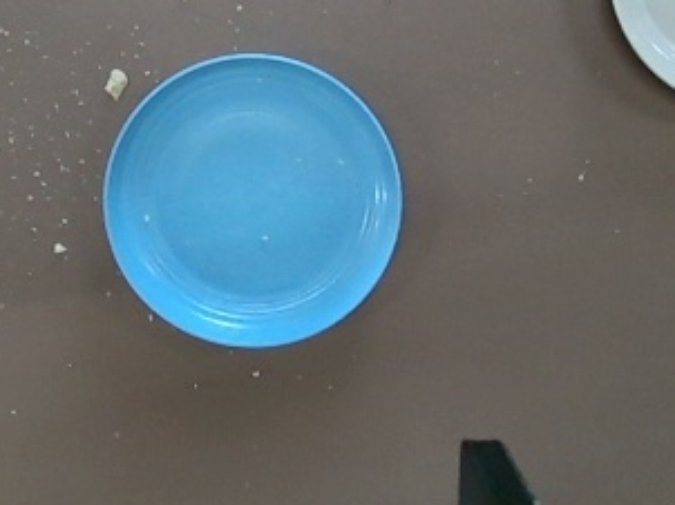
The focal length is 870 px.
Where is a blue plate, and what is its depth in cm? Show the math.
Position in the image: (251, 177)
Endpoints: (106, 199), (401, 199)
Size in pixels = 401 − 106 = 295 px
Real size ≈ 19.6 cm
Distance = focal length × real size ÷ size in pixels = 870 × 19.6 ÷ 295 = 57.8 cm
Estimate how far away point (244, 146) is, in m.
0.587
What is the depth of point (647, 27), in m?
0.566
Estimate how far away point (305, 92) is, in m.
0.574
